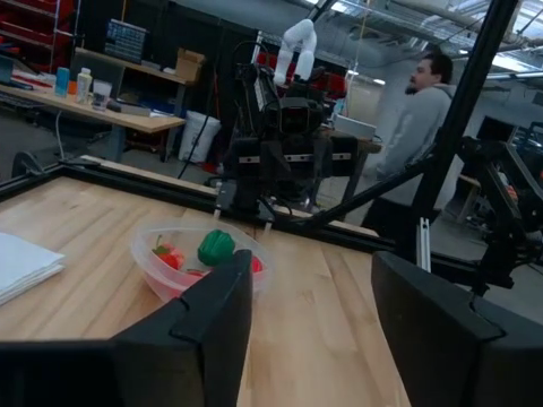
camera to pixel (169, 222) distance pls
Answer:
59.2 cm
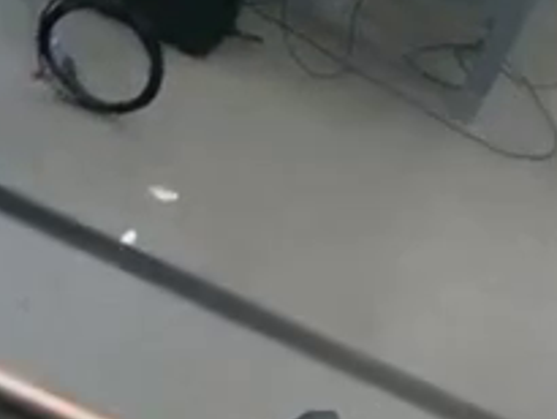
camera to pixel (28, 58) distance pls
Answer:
216.4 cm
